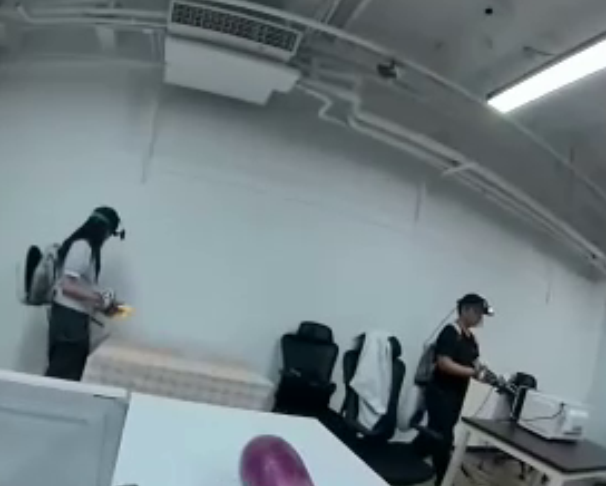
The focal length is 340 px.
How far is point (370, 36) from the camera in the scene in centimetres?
296.6

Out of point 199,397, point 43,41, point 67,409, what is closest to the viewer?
point 67,409

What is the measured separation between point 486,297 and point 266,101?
2977 mm

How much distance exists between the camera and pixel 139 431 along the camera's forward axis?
0.256 meters

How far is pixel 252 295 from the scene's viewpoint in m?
2.805

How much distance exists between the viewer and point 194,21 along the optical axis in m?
2.081

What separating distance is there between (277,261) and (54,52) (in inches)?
106.87

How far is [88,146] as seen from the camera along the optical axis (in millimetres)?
2443

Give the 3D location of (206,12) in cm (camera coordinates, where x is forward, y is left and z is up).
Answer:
(203.8, 50.9, 152.8)

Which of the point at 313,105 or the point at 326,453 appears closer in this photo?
the point at 326,453

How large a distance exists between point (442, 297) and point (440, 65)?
2151 millimetres

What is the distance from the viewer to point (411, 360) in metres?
3.317

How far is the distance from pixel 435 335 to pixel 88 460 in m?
3.585

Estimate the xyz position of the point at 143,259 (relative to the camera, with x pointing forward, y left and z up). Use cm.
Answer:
(249.9, 124.9, -9.8)

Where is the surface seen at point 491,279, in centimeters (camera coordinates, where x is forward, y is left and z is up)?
(379.4, -208.7, -32.1)

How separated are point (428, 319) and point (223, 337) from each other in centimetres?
204.9

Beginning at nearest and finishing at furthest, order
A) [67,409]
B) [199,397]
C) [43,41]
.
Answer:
1. [67,409]
2. [199,397]
3. [43,41]

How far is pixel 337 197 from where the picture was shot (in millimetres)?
3205

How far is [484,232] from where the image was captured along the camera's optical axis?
383.0cm

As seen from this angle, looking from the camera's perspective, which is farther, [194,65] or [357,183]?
[357,183]

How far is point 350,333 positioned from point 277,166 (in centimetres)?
160.9

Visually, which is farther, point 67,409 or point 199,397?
point 199,397

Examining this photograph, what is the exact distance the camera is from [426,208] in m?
3.563
